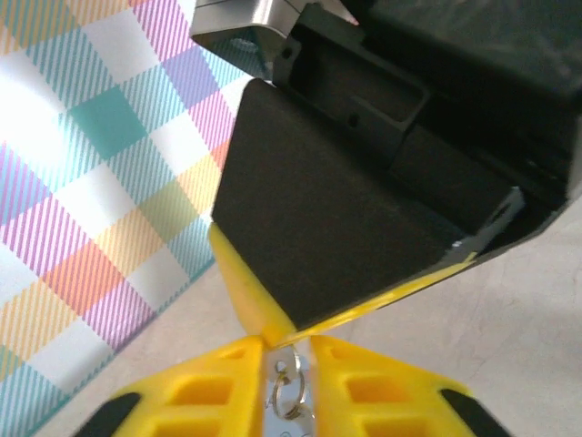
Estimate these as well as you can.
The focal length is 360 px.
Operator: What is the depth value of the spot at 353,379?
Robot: 7.0 cm.
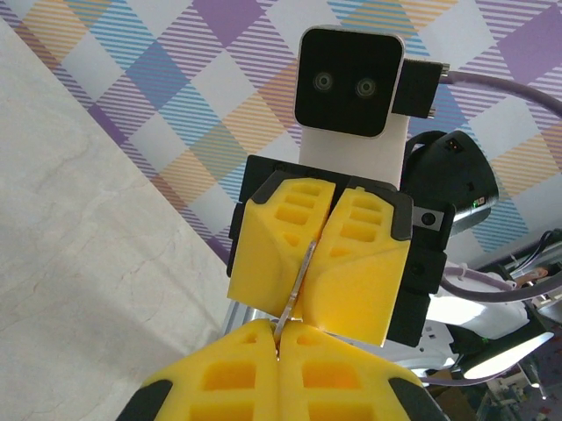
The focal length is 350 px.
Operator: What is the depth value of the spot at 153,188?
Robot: 63.8 cm.
